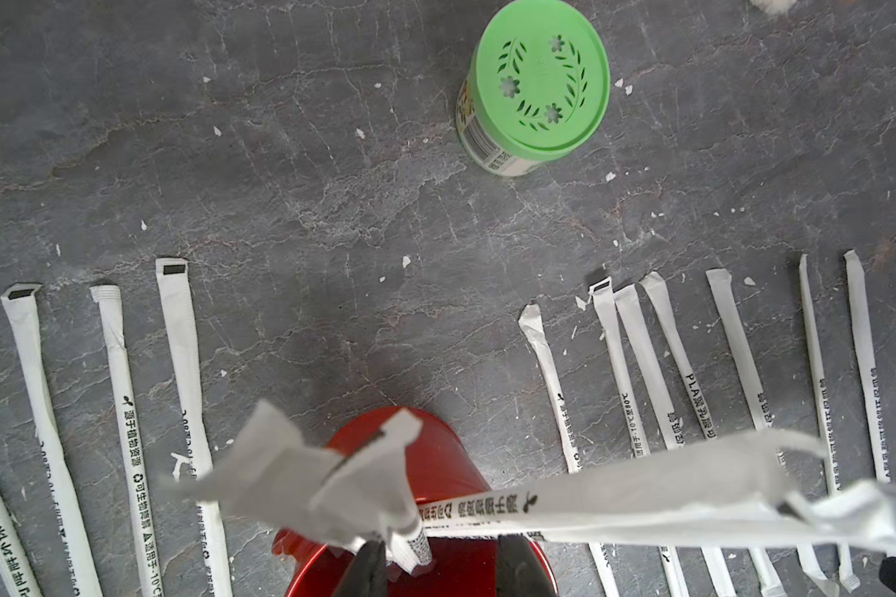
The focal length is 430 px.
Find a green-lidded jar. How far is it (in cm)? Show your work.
Position in the image: (532, 99)
Opposite edges: (470, 66), (603, 115)
Span in the image = sqrt((603 - 470)^2 + (115 - 66)^2) = 142 px
Real span: about 6.8 cm
Depth = focal length * real span / span in the image = 430 * 6.8 / 142 = 20.6 cm
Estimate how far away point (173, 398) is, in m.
0.22
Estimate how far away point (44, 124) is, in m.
0.21
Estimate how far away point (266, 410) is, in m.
0.23
